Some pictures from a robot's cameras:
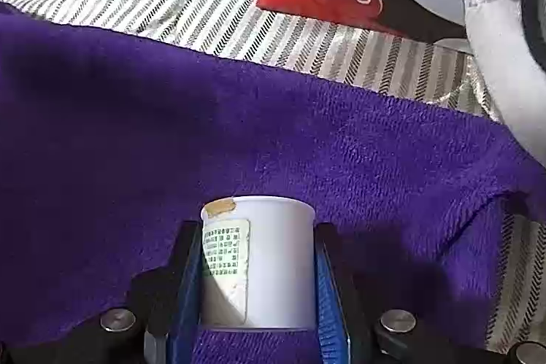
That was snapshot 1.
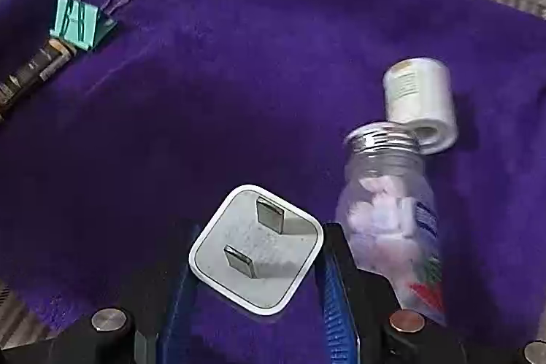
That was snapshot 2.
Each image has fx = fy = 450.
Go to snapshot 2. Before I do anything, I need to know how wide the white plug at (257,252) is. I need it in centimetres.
2.6 centimeters
